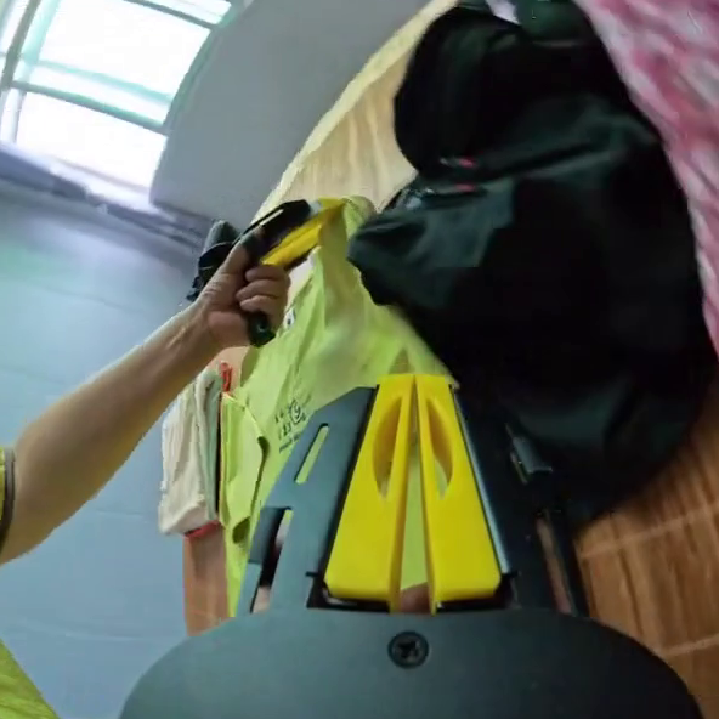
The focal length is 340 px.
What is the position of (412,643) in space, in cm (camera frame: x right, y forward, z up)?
(0.7, 4.1, -4.5)

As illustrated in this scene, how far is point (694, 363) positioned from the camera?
8.0cm

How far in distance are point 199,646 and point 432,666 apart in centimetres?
4.0

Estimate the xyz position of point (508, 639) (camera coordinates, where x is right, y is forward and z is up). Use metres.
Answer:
(0.021, 0.037, -0.043)

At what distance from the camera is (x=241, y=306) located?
30.8cm

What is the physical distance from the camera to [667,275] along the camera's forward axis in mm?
77

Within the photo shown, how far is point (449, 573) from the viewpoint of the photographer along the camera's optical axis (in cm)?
5.5

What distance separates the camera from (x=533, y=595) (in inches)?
1.85

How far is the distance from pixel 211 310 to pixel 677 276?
33.2 cm

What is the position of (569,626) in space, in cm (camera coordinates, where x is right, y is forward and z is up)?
(3.2, 3.6, -4.3)

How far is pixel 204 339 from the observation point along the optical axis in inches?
12.08

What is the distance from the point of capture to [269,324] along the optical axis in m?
0.311

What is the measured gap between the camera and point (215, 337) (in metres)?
0.307

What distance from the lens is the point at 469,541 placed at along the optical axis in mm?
60

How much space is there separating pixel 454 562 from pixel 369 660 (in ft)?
0.085

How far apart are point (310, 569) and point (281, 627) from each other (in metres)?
0.015
